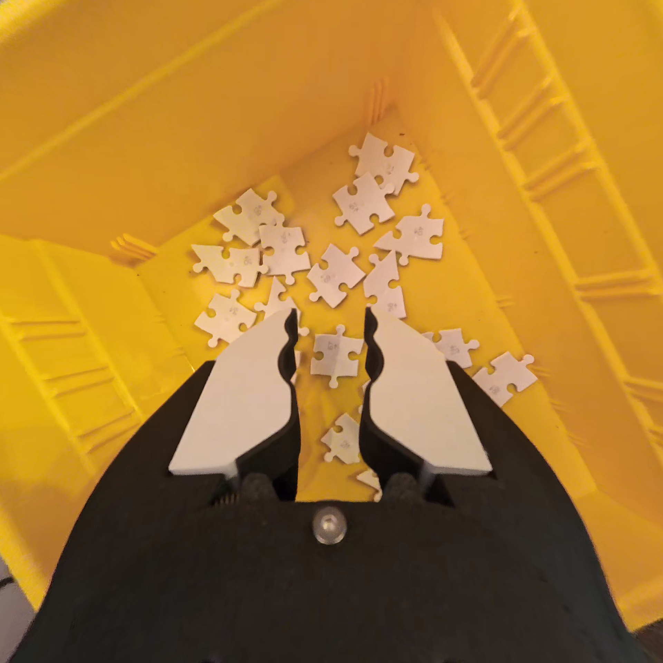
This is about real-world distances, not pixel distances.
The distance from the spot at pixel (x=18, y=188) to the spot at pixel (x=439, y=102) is 17.5 centimeters.
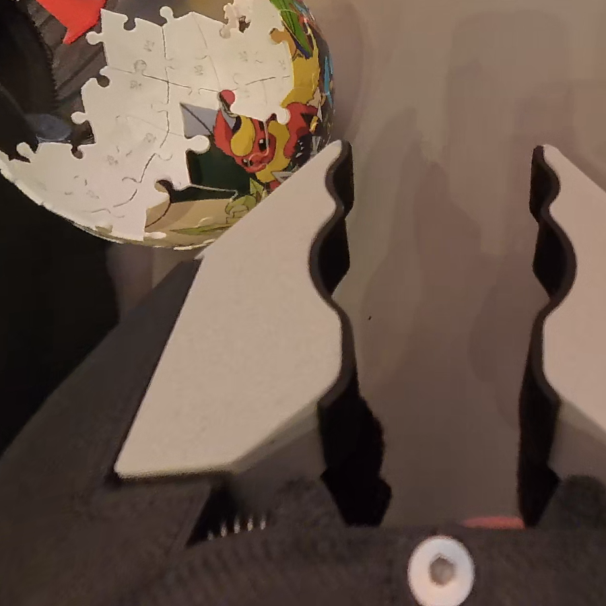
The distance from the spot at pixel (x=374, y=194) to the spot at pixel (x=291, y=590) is 18.4 centimeters.
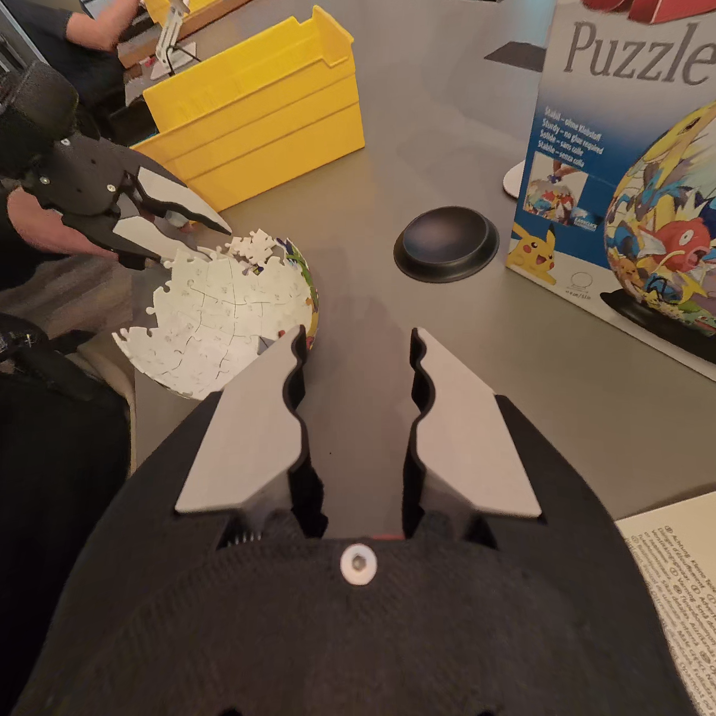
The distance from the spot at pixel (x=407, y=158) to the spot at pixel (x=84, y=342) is 45.3 centimeters.
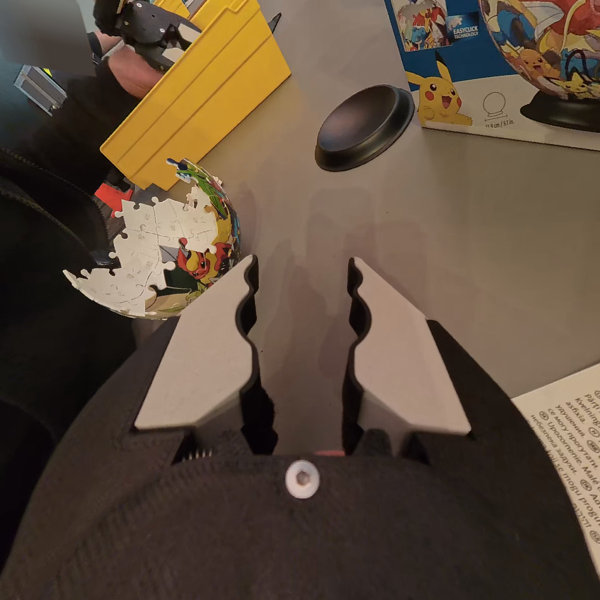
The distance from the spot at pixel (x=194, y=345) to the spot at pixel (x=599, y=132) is 19.5 centimeters.
